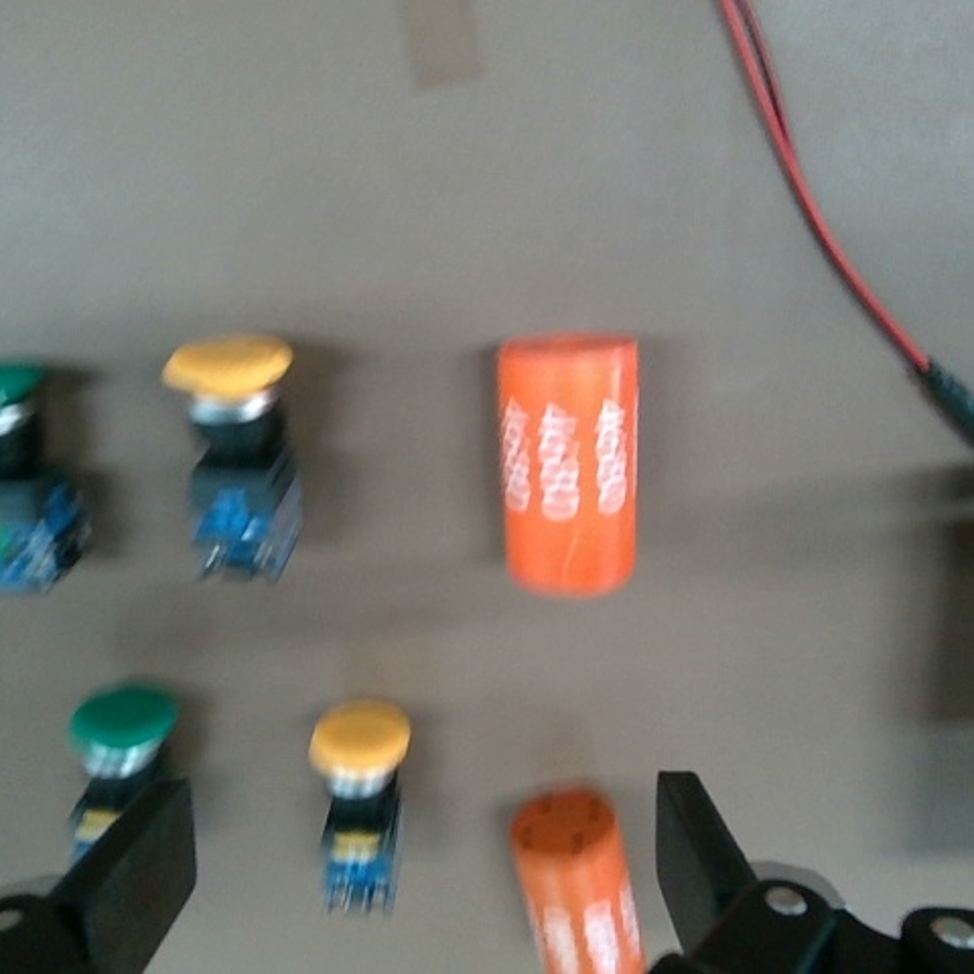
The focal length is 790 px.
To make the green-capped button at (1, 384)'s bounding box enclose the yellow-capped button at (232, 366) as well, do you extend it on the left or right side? Right
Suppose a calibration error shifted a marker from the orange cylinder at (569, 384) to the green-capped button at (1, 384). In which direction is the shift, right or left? Left
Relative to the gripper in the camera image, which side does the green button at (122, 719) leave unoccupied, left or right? Right
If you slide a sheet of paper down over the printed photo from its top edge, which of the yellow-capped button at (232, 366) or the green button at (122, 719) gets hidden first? The yellow-capped button
